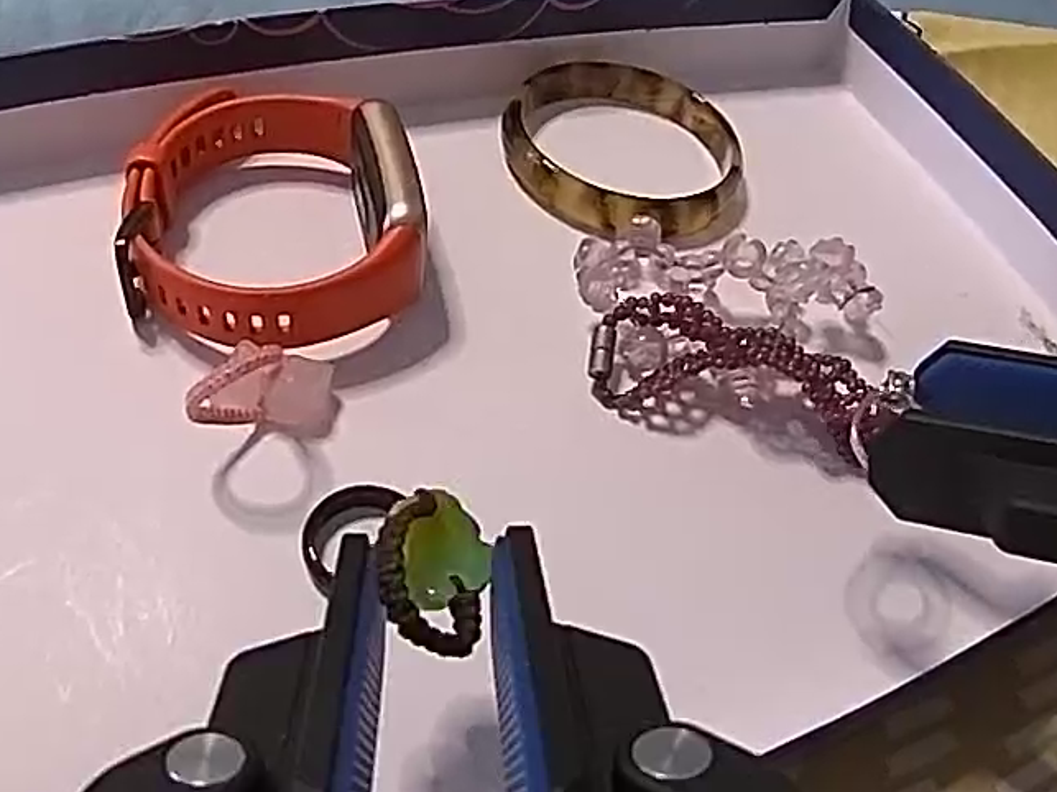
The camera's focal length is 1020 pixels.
Q1. Is a left pan the correct fix for the orange watch at 214,132 being off-centre?
A1. Yes.

Q2. Scanning the photo from top to bottom, do you reach the orange watch at 214,132 after the pink charm at 258,383?
A2. No.

